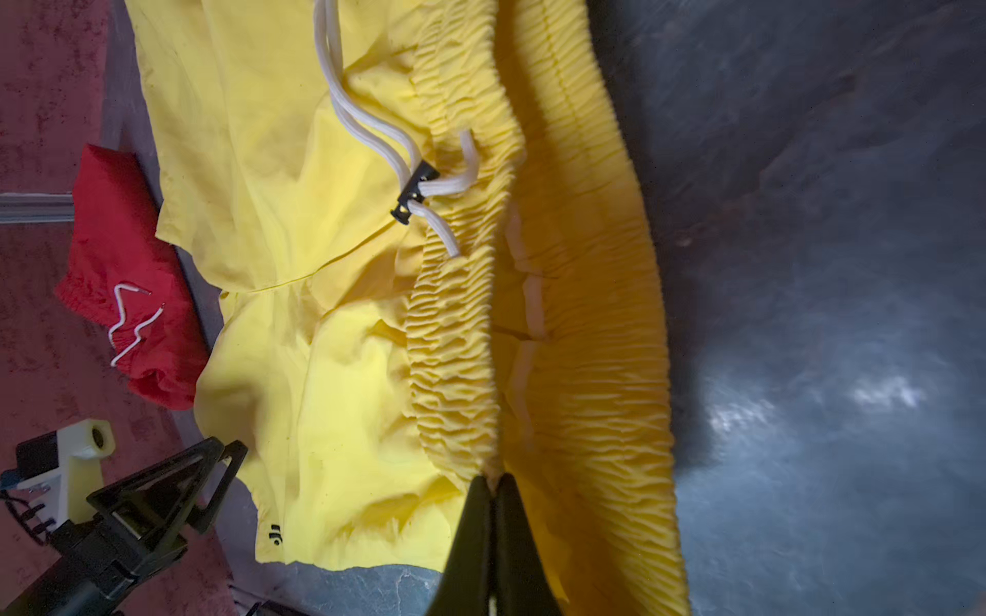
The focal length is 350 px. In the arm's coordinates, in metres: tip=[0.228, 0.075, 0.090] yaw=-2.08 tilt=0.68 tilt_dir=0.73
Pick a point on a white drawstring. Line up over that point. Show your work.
White drawstring: pixel (351, 114)
Where the gripper would land: (591, 378)
Offset right in the picture ≈ -0.108 m
Offset up in the picture ≈ 0.109 m
Picture right, in the arm's axes = (cos(yaw), sin(yaw)) = (cos(-2.08), sin(-2.08)) = (-0.487, -0.873)
Picture up, in the arm's axes = (-sin(yaw), cos(yaw)) = (0.873, -0.487)
Move = offset right × picture right + offset up × picture up = -0.108 × (-0.487, -0.873) + 0.109 × (0.873, -0.487) = (0.148, 0.041) m
New position = tip + move = (0.228, 0.075) + (0.148, 0.041) = (0.376, 0.116) m
Distance to move = √(0.148² + 0.041²) = 0.154 m
Lined up before the move (within 0.02 m)? 0.154 ≥ 0.02, so no
